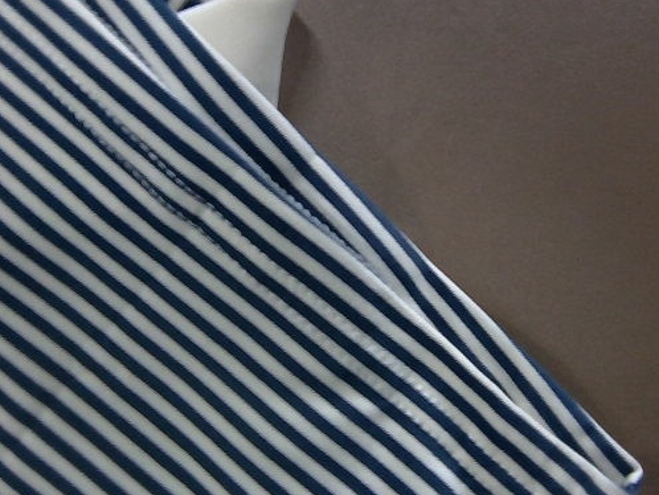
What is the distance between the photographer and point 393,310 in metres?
0.15

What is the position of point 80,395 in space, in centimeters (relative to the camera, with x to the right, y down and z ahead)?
(-5.8, 3.5, 14.6)

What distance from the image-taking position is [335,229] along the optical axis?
150 millimetres

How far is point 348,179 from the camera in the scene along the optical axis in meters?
0.15

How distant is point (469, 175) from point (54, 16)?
108 mm

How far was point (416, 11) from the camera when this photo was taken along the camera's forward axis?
157 millimetres

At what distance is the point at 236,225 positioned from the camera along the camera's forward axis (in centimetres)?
14.7

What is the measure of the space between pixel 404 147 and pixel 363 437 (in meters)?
0.07

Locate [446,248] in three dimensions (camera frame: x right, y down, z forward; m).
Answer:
(0.030, 0.000, 0.155)

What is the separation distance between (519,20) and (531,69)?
13mm

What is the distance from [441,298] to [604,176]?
54 mm

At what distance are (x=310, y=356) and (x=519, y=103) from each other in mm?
84

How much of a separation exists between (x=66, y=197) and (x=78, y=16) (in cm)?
4.3

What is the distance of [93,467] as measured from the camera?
0.14 m

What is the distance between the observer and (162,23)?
0.15 m

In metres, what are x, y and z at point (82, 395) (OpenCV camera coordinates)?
(-0.058, 0.035, 0.146)

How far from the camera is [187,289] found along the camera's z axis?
0.15 metres

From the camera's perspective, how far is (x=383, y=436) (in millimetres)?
148
